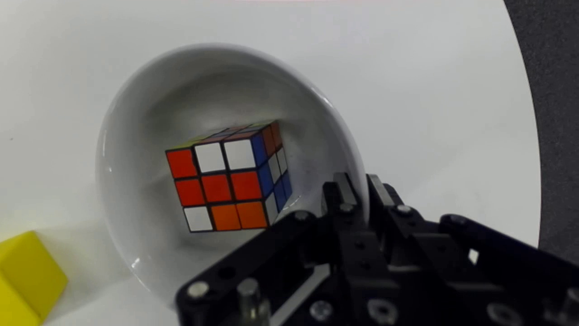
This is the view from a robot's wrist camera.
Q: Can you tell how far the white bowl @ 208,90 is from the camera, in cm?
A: That's 20 cm.
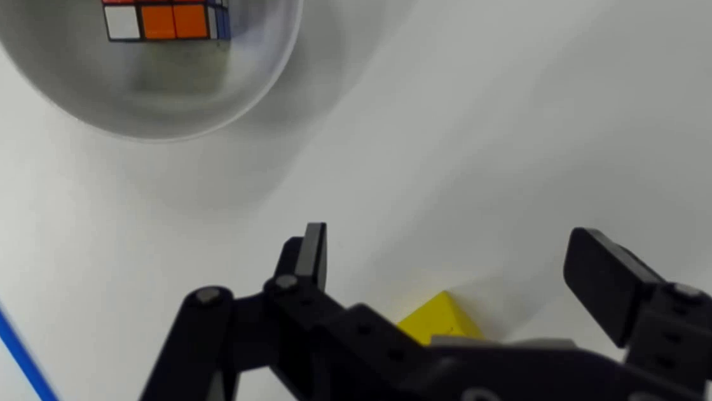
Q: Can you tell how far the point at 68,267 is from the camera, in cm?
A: That's 34 cm.
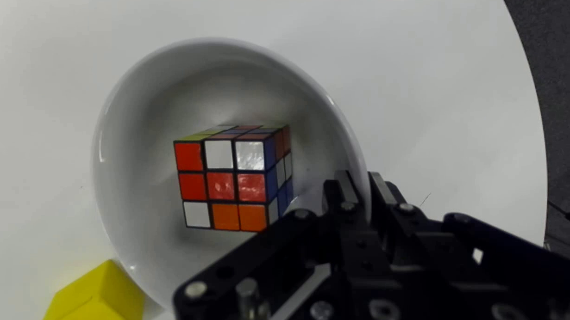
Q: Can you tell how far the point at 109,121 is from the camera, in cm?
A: That's 17 cm.
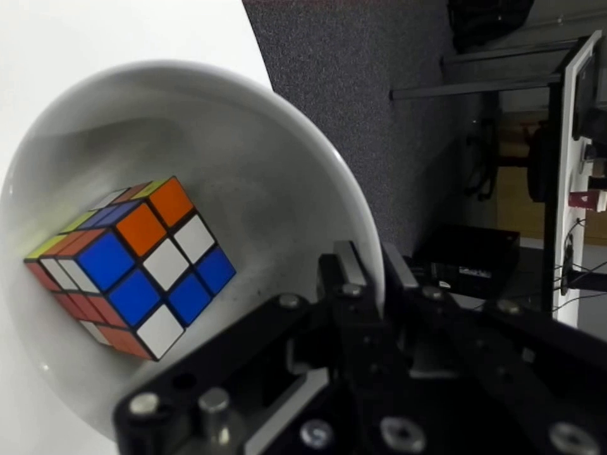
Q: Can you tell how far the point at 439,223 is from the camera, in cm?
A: That's 281 cm.
